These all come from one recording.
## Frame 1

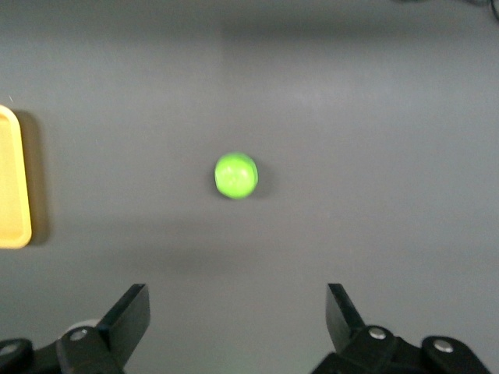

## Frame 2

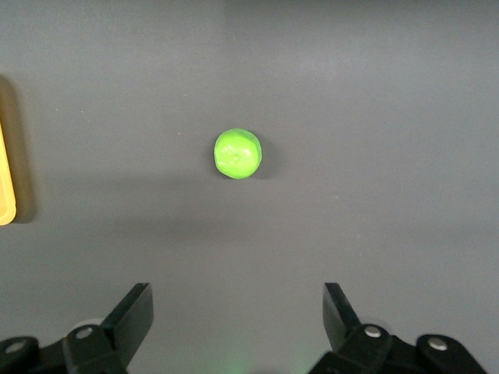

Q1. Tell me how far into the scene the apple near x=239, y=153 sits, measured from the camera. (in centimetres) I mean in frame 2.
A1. Looking through the camera, the apple near x=239, y=153 is about 44.4 cm away.

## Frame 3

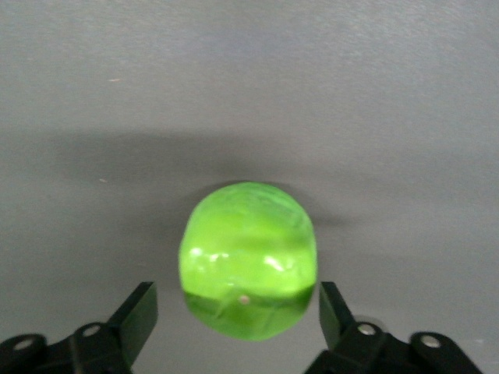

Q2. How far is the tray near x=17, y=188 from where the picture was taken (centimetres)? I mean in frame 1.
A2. The scene depth at the tray near x=17, y=188 is 58.1 cm.

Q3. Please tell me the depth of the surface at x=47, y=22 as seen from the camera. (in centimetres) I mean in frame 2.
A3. Measured from the camera, the surface at x=47, y=22 is 45.9 cm away.

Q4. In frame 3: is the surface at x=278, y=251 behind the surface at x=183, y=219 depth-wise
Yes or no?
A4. no

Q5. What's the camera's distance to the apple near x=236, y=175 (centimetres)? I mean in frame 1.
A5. The distance from the camera to the apple near x=236, y=175 is 49.7 cm.

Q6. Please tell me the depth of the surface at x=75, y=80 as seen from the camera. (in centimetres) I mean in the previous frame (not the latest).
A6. The distance between the camera and the surface at x=75, y=80 comes out to 48.3 cm.

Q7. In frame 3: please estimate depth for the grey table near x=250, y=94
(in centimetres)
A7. Along the camera's viewing axis, the grey table near x=250, y=94 is 16.0 cm out.

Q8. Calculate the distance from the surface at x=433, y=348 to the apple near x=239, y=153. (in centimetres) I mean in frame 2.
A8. The 3D distance between the surface at x=433, y=348 and the apple near x=239, y=153 comes to 37.2 cm.

